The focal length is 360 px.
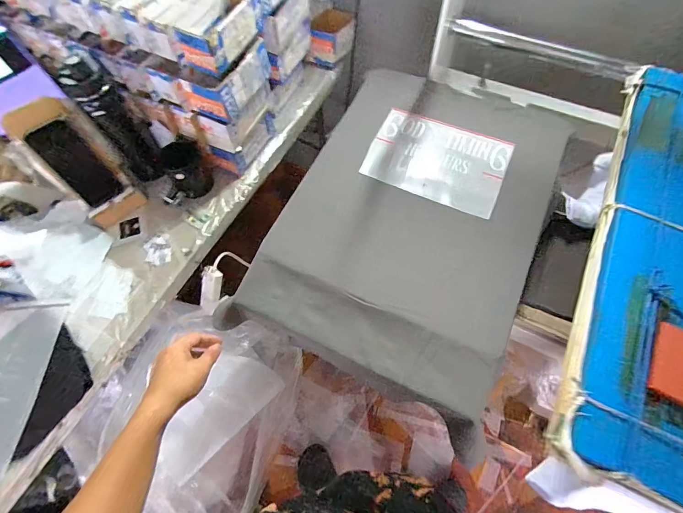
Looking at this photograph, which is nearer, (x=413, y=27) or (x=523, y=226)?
(x=523, y=226)

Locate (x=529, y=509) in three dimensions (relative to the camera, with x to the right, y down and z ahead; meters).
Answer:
(0.623, 0.835, 1.184)

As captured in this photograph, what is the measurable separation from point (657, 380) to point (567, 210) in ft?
1.162

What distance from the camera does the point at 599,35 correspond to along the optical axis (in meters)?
0.788

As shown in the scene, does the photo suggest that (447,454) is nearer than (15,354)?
No

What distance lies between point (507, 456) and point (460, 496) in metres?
0.213

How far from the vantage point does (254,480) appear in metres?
0.825

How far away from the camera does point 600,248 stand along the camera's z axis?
1.551 feet

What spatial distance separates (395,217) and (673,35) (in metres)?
0.683

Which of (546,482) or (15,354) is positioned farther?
(15,354)

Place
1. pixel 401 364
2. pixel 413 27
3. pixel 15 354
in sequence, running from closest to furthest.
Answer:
pixel 401 364, pixel 15 354, pixel 413 27

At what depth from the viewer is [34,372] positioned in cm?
65.4

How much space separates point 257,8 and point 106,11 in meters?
0.268

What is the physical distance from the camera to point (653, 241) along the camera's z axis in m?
0.444

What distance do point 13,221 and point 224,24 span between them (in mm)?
624

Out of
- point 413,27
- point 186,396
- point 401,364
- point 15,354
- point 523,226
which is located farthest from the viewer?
point 413,27

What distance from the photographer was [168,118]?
2.555 feet

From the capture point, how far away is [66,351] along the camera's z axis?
2.219ft

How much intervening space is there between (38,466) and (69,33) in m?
0.820

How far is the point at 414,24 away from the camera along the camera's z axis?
86.3cm

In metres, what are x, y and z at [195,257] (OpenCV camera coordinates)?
(-0.316, 0.001, 0.774)

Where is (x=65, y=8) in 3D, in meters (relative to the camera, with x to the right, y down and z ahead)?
(-0.528, -0.475, 0.685)

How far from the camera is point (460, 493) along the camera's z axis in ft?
3.950
